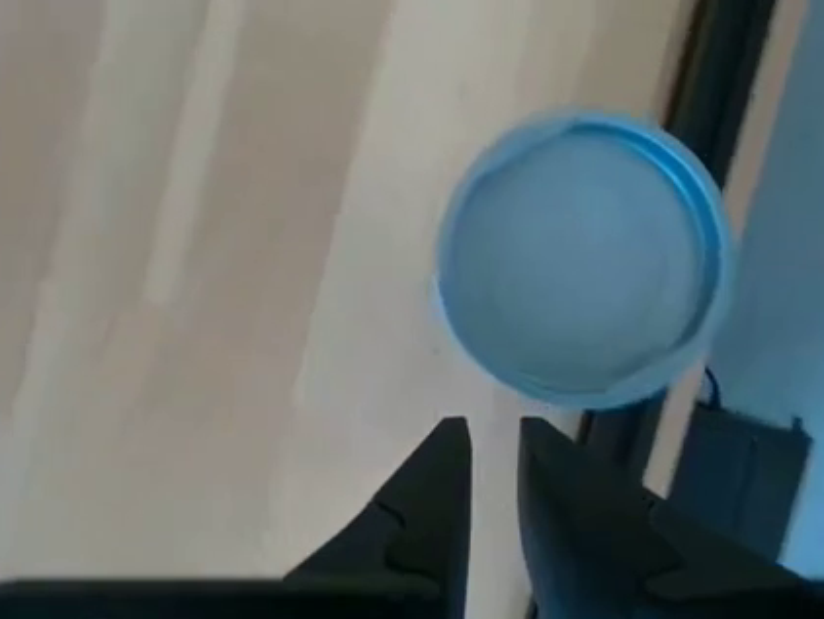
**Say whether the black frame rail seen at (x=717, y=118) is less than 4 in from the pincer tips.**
No

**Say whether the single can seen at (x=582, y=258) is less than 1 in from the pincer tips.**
No

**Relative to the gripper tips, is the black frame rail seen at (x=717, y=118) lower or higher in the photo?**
Higher

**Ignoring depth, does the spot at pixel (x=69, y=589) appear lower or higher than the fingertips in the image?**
Lower

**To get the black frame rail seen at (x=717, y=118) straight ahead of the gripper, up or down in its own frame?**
Up

